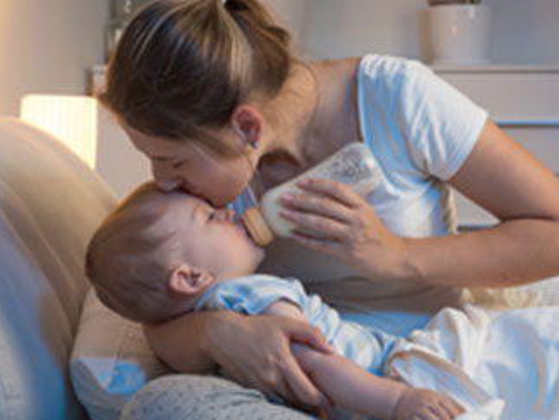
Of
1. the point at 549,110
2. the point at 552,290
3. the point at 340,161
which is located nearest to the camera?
the point at 340,161

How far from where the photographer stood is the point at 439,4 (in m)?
3.35

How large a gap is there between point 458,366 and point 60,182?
2.66 ft

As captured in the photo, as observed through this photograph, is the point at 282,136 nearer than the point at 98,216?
Yes

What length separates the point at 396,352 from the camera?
47.5 inches

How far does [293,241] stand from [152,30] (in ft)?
1.18

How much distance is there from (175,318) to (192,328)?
0.24ft

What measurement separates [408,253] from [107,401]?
433 mm

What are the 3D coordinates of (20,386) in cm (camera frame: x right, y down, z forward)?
(-32, 22, 127)

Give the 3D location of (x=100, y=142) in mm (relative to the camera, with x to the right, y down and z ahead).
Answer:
(-551, -207, 3185)

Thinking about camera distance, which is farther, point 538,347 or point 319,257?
point 319,257

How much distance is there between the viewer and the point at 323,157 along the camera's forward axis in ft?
4.75

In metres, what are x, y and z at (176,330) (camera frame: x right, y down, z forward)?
(-0.13, 0.15, 1.28)

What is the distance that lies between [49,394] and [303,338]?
37 centimetres

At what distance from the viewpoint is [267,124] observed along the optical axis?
1392 mm

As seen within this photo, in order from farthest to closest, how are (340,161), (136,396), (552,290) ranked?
(552,290) > (340,161) > (136,396)

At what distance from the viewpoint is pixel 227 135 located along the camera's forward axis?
130 cm

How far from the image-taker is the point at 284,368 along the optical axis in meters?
1.15

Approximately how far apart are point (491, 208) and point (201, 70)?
1.49 ft

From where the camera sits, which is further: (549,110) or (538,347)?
(549,110)

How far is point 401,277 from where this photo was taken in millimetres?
1359

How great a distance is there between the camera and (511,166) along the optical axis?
1.39 m

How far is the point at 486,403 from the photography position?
3.60 feet
